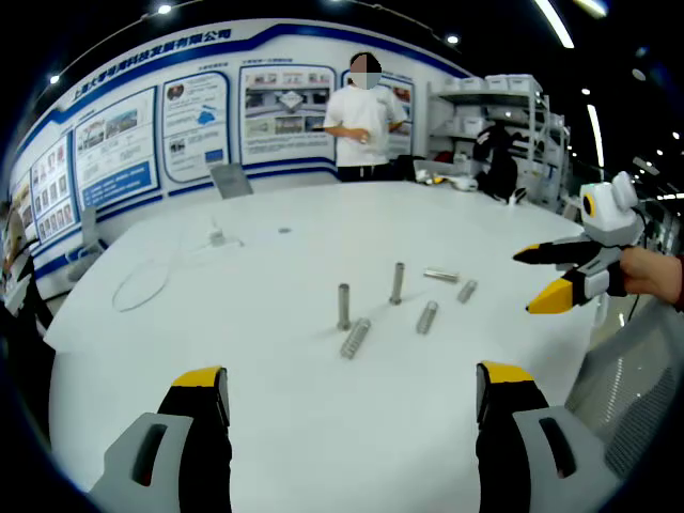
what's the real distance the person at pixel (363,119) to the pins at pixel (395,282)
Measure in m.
1.494 metres
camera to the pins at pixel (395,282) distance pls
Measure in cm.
28.5 centimetres
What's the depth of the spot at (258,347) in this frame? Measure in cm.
22.8 centimetres
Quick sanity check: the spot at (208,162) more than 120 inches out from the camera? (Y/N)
N
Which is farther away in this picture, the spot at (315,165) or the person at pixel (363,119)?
The spot at (315,165)
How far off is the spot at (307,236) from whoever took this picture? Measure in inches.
20.0 inches
